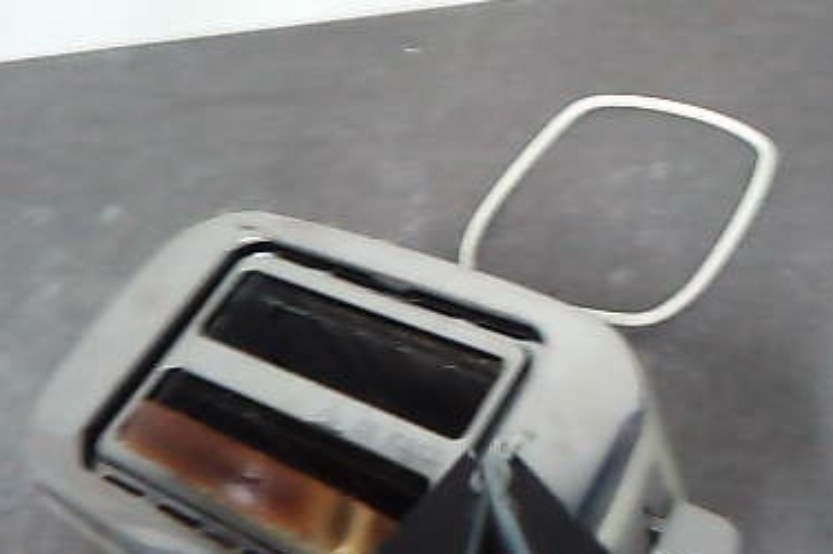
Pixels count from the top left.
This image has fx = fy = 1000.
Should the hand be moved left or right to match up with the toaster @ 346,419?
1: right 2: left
2
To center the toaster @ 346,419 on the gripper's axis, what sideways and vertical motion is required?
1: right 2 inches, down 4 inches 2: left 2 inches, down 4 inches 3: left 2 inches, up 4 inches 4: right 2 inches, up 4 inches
2
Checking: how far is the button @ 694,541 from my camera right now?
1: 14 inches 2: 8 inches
1
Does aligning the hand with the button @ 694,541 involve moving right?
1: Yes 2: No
1
